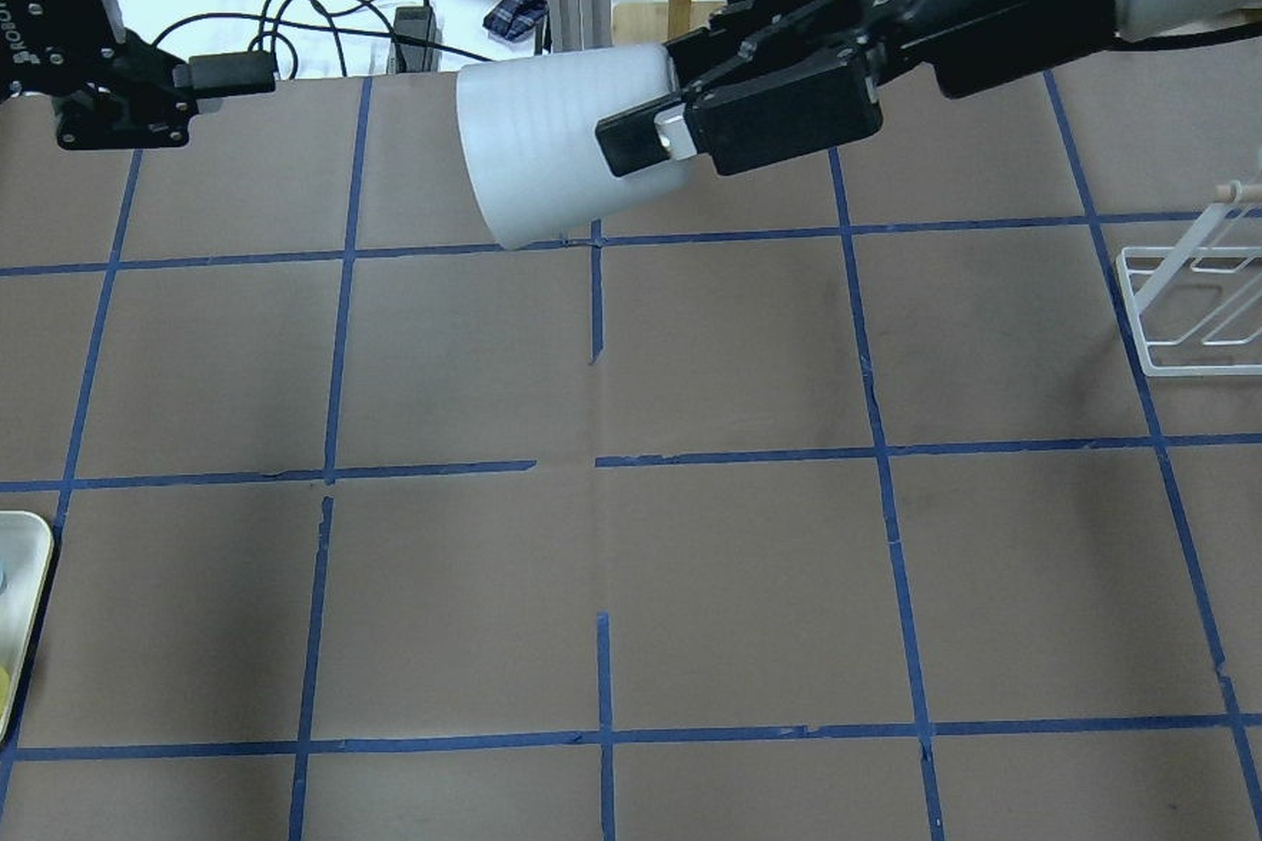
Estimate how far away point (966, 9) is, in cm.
33.0
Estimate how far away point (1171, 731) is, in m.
0.766
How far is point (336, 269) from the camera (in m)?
0.986
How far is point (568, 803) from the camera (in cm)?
76.7
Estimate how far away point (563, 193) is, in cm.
40.6
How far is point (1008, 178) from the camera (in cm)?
98.8
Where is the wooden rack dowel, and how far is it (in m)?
(1228, 192), 0.760 m
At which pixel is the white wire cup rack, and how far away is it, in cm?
(1254, 293), 89.3 cm
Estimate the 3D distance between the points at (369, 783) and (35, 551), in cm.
36.9
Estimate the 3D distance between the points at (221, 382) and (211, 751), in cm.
34.3
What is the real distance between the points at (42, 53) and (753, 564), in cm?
61.2
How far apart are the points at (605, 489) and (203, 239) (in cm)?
49.3
